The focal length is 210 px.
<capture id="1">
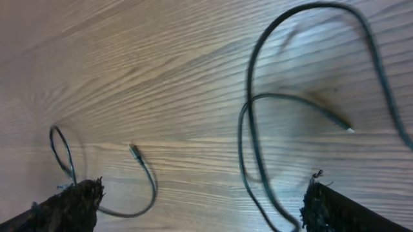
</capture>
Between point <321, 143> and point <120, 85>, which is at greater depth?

Point <120, 85>.

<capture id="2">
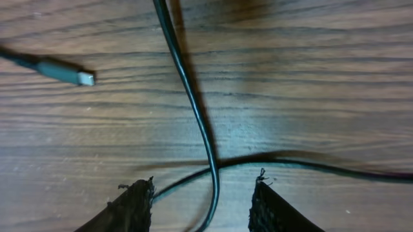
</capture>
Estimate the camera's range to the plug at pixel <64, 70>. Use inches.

4.6 in.

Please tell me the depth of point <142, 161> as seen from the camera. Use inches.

6.1 in.

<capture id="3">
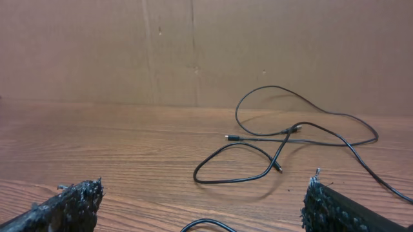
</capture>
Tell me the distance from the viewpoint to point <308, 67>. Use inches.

21.6 in.

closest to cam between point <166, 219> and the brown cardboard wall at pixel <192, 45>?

Point <166, 219>.

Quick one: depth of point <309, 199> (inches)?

3.7 in.

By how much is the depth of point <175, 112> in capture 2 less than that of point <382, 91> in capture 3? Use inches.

15.8 in.

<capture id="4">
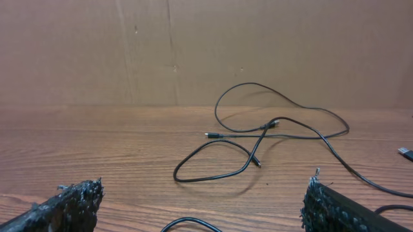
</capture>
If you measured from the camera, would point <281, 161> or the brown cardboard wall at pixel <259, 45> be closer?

Point <281, 161>.

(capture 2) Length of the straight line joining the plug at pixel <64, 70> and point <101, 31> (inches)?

1.3 in.

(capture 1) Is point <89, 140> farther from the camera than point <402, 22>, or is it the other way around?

Point <89, 140>.

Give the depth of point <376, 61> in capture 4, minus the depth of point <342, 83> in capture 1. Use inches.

12.6 in.

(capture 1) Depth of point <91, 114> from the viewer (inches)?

15.4 in.

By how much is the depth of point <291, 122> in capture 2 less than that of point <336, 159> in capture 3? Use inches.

10.7 in.

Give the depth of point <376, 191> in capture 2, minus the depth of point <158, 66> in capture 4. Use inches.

-18.5 in.

